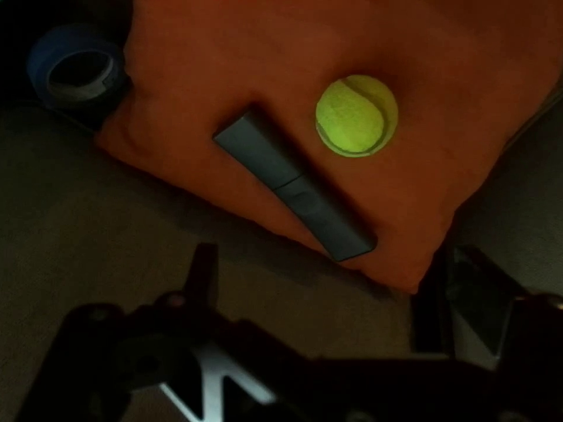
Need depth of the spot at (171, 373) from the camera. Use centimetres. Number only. 11.4
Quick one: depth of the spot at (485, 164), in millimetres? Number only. 423
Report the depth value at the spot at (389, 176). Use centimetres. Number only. 39.7
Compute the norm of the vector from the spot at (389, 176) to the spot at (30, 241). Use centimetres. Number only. 36.3
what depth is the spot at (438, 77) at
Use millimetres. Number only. 350
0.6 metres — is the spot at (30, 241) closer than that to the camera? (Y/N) Y.
